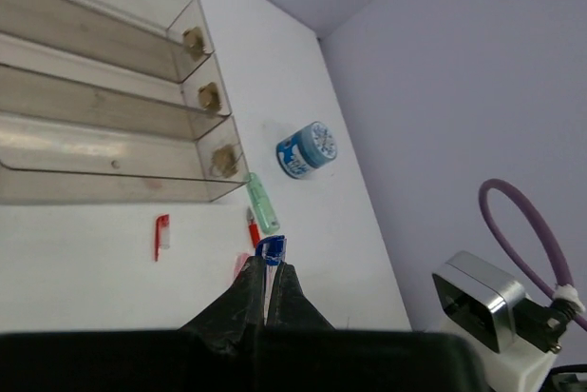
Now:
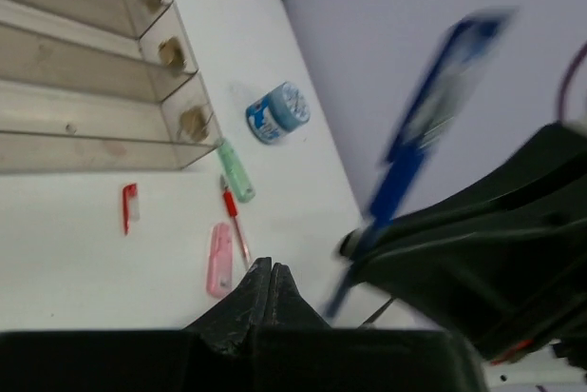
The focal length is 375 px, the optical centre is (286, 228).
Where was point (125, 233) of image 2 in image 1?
[156, 260]
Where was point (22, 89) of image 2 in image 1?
[78, 130]
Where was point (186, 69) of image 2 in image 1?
[221, 112]
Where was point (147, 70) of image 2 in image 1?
[187, 113]
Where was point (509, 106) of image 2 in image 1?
[540, 148]
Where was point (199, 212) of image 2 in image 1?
[226, 242]
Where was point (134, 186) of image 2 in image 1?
[167, 216]
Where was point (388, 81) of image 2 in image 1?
[418, 120]
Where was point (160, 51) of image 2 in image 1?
[200, 95]
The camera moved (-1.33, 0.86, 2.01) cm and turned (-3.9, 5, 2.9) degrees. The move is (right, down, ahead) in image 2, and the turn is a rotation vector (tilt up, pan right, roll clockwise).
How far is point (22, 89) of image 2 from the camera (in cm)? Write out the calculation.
In image 1: (78, 130)
Lens distortion: small
Corrected for the turn = (78, 130) rotated by (3.9, -5, -2.9) degrees = (22, 108)
Disparity in y = 108 - 89 = 19 px
Pixels from centre = 108 - 228 = -120 px
Depth = (focal length * move down - pixels from centre * move ahead) / disparity = (375 * 0.86 - (-120) * 2.01) / 19 = (322.5 - (-241.2)) / 19 = 563.7 / 19 = 29.7 cm
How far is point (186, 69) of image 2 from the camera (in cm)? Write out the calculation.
In image 1: (221, 112)
Lens distortion: small
Corrected for the turn = (221, 112) rotated by (3.9, -5, -2.9) degrees = (178, 85)
Disparity in y = 85 - 69 = 16 px
Pixels from centre = 85 - 228 = -143 px
Depth = (focal length * move down - pixels from centre * move ahead) / disparity = (375 * 0.86 - (-143) * 2.01) / 16 = (322.5 - (-287.43)) / 16 = 609.93 / 16 = 38.1 cm
